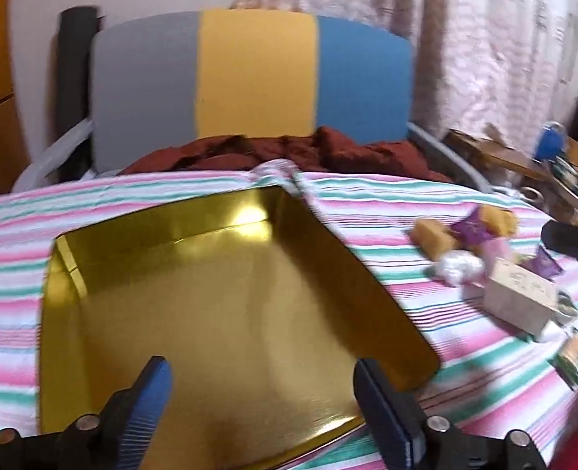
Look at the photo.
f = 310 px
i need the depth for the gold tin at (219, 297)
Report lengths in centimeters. About 29.5 cm.
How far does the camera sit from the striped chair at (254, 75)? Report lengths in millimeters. About 908 mm.
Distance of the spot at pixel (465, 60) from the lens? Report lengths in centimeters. About 95.6 cm.
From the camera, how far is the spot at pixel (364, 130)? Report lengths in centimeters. About 105.1 cm.
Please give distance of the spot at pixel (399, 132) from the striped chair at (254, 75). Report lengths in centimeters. About 56.2 cm.
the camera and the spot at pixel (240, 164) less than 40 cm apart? Nope.
